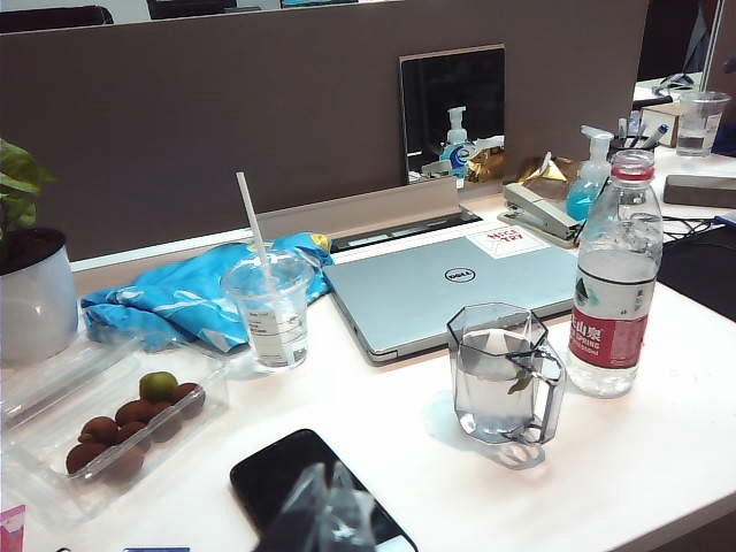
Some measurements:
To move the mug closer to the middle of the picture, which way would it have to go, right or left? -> left
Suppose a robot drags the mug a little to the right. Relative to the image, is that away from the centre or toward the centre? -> away from the centre
